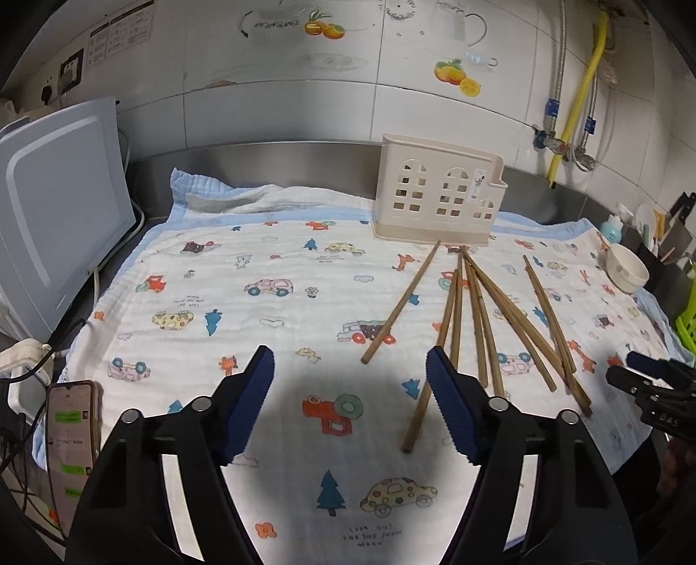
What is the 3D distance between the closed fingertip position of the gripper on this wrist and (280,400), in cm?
9.2

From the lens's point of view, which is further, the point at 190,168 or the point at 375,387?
the point at 190,168

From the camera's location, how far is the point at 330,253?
33.7cm

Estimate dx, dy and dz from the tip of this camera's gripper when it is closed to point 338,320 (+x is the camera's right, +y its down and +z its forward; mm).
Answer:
(-12, 2, 122)

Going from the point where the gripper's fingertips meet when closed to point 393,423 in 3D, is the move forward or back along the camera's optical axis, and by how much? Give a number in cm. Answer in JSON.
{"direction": "forward", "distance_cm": 4.6}

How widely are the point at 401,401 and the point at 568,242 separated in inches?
22.58

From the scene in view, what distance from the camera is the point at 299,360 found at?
0.213m

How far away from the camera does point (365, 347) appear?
0.758 feet

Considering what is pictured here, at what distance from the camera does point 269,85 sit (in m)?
0.334

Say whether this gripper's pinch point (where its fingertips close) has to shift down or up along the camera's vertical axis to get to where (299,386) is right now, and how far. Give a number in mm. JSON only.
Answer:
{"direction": "down", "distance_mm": 47}

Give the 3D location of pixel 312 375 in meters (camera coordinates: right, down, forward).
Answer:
(-0.030, 0.075, 0.203)

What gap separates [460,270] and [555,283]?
7.24 inches

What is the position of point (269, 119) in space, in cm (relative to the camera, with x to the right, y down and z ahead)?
(-13.4, -26.8, 37.2)

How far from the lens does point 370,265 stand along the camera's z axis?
1.063 ft

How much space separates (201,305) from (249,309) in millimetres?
56

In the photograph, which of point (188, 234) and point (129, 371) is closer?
point (129, 371)

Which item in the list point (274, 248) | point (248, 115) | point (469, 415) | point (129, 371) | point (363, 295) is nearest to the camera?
point (469, 415)

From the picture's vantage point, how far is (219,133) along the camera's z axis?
36.9 cm

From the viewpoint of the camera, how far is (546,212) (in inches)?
20.85

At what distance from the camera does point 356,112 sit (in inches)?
15.20

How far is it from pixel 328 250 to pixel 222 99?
0.321 metres

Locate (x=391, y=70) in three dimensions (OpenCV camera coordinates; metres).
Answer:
(0.068, -0.350, 0.341)

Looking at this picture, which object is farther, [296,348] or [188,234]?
[188,234]

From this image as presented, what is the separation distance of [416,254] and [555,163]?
476mm

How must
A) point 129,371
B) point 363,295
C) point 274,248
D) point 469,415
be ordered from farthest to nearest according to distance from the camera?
1. point 274,248
2. point 363,295
3. point 129,371
4. point 469,415

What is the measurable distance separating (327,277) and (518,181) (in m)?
0.474

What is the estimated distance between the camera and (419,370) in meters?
0.215
